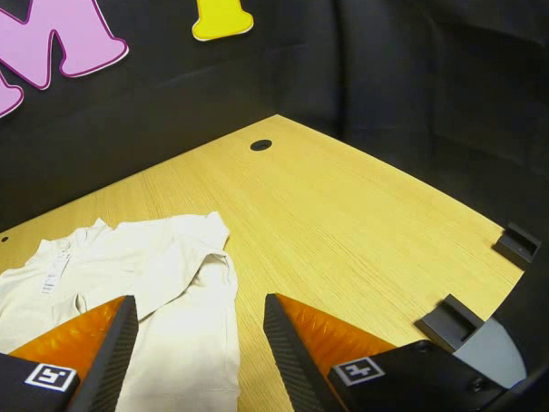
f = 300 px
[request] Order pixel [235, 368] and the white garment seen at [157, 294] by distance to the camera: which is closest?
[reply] pixel [235, 368]
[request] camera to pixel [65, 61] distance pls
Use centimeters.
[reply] 39.8 cm
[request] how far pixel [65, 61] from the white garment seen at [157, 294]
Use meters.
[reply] 0.532 m
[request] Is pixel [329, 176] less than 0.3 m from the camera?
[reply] no
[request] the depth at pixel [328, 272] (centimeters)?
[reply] 38.2 cm
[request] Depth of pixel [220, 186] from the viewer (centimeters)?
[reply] 59.5 cm
